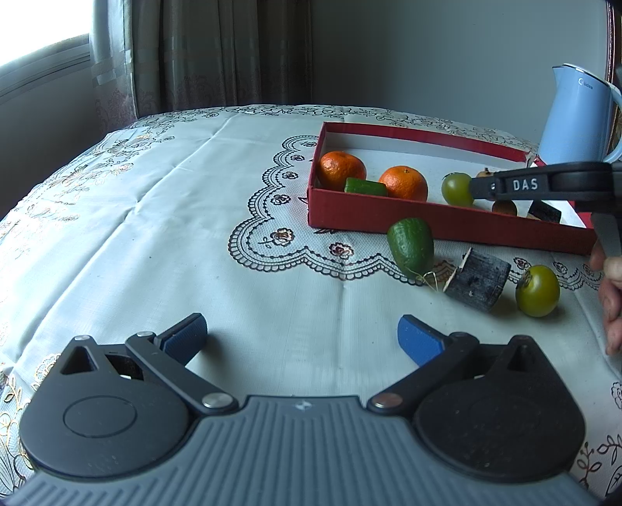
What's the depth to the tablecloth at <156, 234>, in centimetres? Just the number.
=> 21.9
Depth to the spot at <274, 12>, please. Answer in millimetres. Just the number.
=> 868
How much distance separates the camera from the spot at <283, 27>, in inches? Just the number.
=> 36.3
